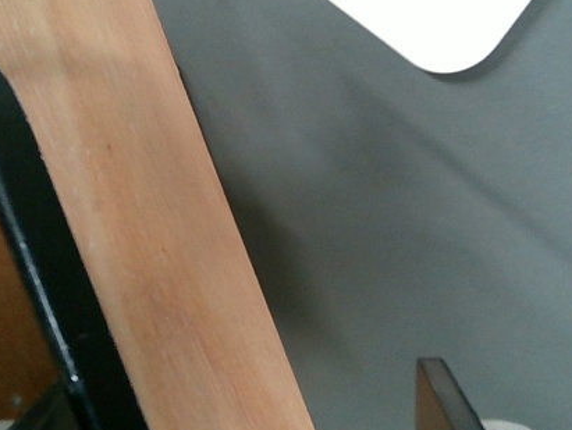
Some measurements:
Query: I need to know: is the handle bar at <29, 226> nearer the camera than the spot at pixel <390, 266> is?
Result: yes
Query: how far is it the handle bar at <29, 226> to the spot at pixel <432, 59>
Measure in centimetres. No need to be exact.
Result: 26 centimetres
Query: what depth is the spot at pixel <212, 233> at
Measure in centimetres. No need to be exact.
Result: 22 centimetres
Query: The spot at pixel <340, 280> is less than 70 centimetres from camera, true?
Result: yes
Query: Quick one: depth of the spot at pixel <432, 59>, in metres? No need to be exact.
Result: 0.32 metres
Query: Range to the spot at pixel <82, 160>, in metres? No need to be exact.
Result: 0.18 metres
